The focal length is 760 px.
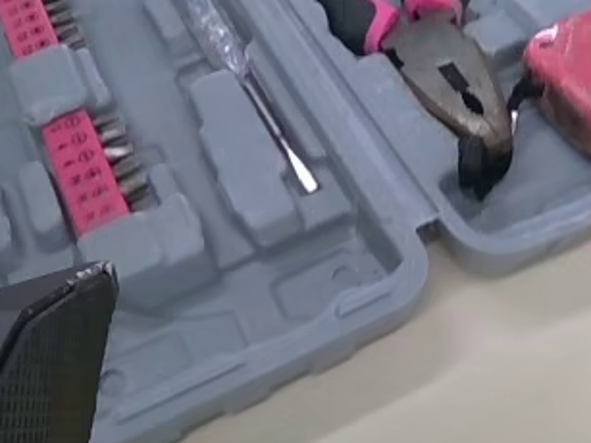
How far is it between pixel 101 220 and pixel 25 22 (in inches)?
3.70

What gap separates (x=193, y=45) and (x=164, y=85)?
2.0 cm

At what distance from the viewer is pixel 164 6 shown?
27.8 centimetres

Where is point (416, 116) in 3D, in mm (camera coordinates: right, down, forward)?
(38, -33, 237)

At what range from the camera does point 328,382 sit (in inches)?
8.26

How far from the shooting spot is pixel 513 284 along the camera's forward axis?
22.1 cm

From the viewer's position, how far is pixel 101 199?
0.23 m

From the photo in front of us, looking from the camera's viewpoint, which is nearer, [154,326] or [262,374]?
[262,374]

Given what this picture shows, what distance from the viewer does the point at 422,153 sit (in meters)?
0.23

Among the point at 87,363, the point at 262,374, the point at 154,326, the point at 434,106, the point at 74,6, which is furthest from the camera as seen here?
the point at 74,6

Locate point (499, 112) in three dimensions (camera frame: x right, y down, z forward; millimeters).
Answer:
(63, -34, 233)

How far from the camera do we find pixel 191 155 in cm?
24.0

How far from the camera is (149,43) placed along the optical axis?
268mm

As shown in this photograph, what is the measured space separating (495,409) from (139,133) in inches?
5.42

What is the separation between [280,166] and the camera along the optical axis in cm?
23.0

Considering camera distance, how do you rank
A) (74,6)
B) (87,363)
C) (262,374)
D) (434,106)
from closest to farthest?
(87,363) < (262,374) < (434,106) < (74,6)

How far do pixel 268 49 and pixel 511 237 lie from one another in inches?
4.06

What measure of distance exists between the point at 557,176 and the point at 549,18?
0.196 ft

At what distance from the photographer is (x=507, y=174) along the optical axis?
0.23 metres

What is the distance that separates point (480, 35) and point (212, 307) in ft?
0.42

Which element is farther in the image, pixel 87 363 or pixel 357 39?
pixel 357 39

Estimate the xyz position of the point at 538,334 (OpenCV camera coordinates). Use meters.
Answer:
(0.068, 0.031, 0.213)

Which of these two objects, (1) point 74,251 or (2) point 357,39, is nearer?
(1) point 74,251
